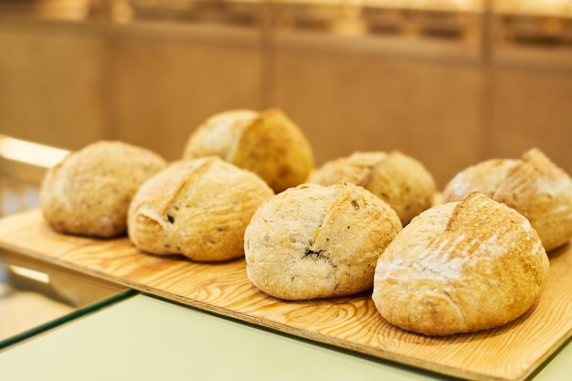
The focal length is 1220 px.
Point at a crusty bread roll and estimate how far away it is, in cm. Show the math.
Pixel: (461, 269)
Edge pixels: (372, 296), (540, 245)
Size in pixels = sqrt((540 - 372)^2 + (296 - 245)^2) = 176 px
Physical size ≈ 13.0 cm
Depth = focal length * physical size / size in pixels = 1220 * 13.0 / 176 = 90.1 cm
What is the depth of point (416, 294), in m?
0.89
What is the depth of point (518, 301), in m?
0.90
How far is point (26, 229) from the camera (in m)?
1.17
